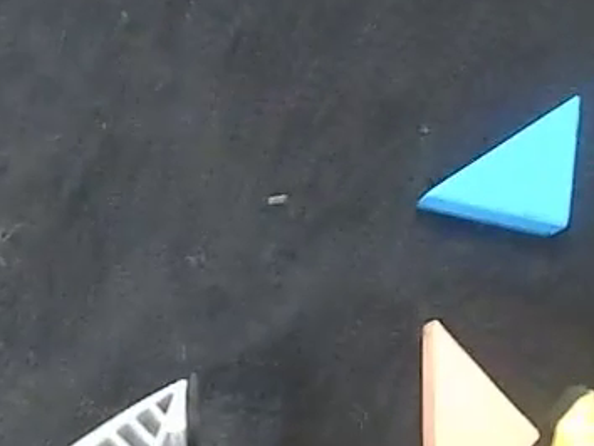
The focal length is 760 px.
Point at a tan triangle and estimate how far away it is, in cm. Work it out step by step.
Pixel: (465, 433)
Endpoints: (422, 436), (539, 434)
Apparent size = √((539 − 422)² + (436 − 434)²) = 117 px
True size ≈ 2.6 cm
Depth = focal length × true size / apparent size = 760 × 2.6 / 117 = 16.9 cm
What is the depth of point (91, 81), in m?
0.18
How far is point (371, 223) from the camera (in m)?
0.18
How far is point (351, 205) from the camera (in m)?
0.18
